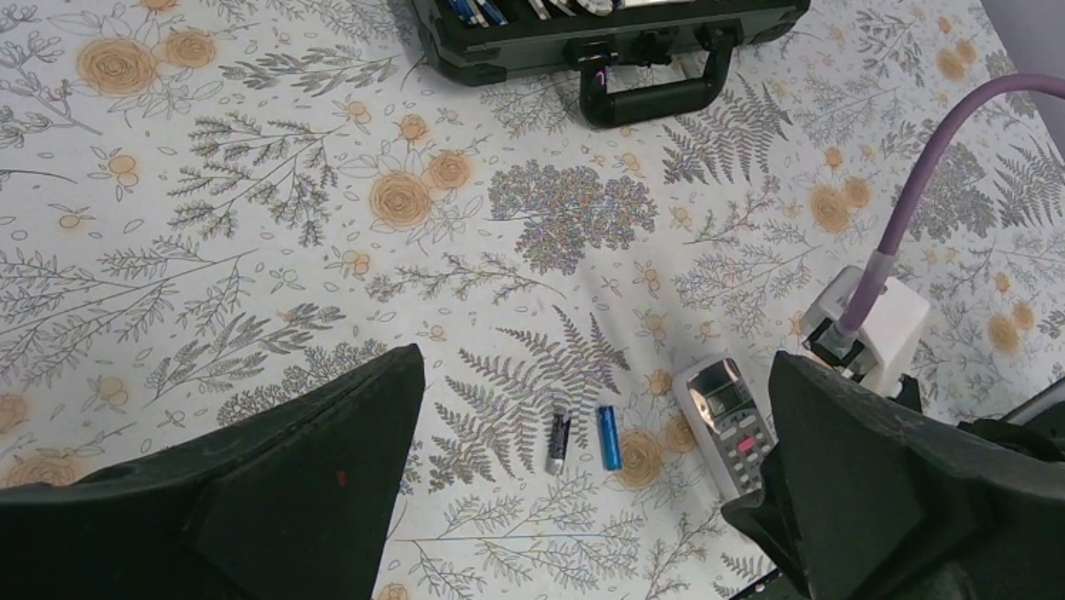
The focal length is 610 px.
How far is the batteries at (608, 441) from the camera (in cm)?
40.0
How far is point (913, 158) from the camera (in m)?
0.604
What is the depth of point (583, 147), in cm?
47.4
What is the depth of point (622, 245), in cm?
46.3
